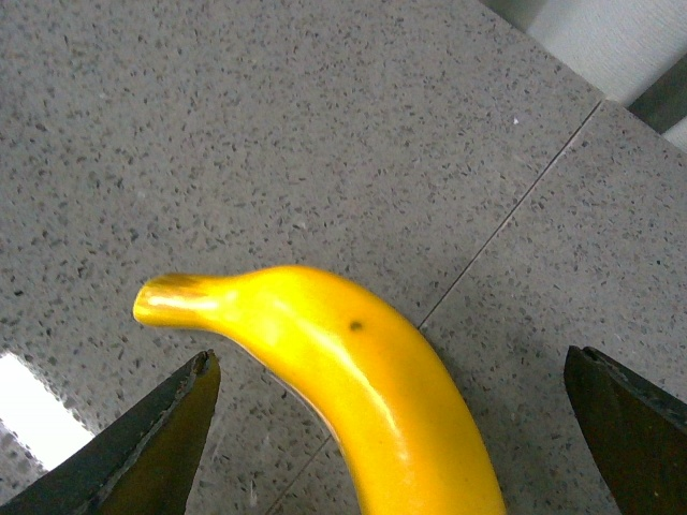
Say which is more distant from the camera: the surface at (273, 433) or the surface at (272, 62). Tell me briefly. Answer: The surface at (272, 62) lies farther out.
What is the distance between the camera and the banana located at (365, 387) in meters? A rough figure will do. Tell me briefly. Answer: I'd estimate 0.11 meters.
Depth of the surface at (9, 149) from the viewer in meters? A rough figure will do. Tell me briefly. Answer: Approximately 0.16 meters.
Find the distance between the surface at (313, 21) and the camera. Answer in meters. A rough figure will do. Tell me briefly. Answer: Around 0.21 meters.
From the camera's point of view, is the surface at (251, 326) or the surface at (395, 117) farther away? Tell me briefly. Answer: The surface at (395, 117) is further.
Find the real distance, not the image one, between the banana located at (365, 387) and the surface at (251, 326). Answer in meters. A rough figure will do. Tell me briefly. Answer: roughly 0.04 meters
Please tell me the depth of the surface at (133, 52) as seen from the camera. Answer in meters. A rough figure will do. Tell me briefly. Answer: The surface at (133, 52) sits about 0.19 meters away.
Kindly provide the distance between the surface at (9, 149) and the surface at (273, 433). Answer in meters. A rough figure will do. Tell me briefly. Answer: Around 0.15 meters, point to point.
